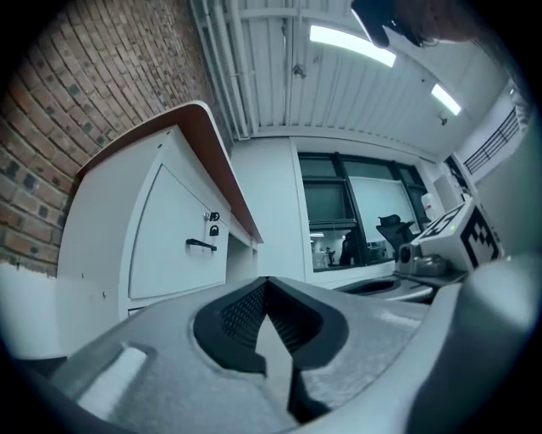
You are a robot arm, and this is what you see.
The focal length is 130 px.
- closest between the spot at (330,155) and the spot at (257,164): the spot at (257,164)
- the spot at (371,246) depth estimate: 1.69 m
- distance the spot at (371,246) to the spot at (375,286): 2.26 m
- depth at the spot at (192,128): 0.18 m
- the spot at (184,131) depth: 0.18 m
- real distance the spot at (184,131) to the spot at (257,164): 1.94 m
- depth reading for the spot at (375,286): 0.11 m
